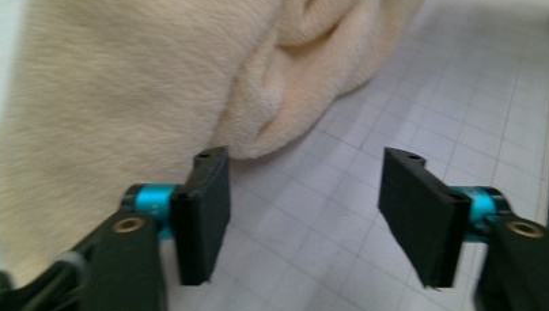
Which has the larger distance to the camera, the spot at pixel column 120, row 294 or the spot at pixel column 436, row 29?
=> spot at pixel column 436, row 29
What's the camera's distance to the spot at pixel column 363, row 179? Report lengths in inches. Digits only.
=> 6.4
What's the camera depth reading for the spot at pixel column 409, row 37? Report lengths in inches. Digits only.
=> 9.7
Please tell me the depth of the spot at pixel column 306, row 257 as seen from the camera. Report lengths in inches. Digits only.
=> 5.4
